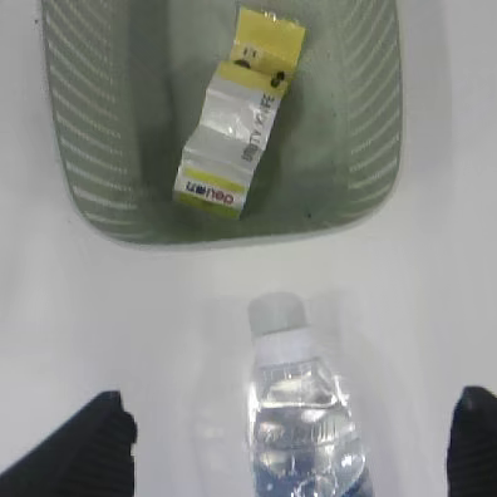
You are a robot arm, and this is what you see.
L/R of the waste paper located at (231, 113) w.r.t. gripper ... left
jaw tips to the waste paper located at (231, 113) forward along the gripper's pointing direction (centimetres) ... 24.1
